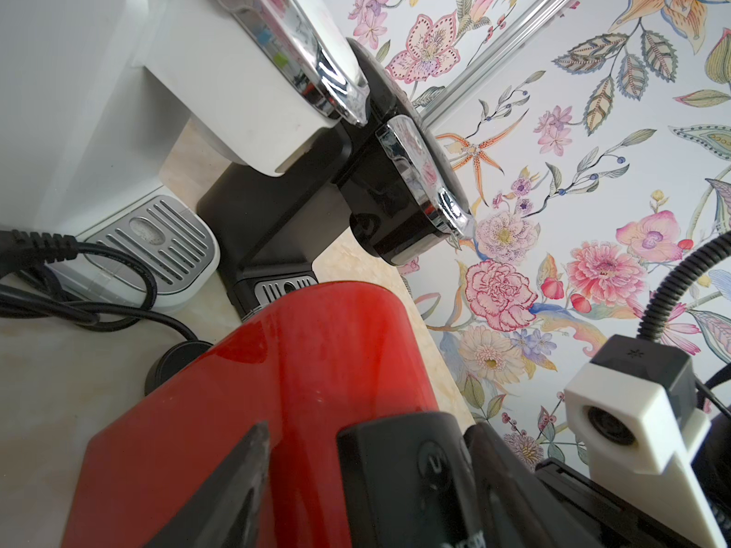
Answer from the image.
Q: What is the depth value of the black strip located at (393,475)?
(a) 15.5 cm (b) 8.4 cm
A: b
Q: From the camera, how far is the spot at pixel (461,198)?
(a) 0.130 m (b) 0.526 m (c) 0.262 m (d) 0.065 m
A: c
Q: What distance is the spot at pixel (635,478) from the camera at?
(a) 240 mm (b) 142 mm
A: b
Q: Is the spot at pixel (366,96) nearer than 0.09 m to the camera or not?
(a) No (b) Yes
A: a
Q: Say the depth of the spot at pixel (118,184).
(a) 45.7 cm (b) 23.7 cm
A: b
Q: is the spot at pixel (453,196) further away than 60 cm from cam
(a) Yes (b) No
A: b
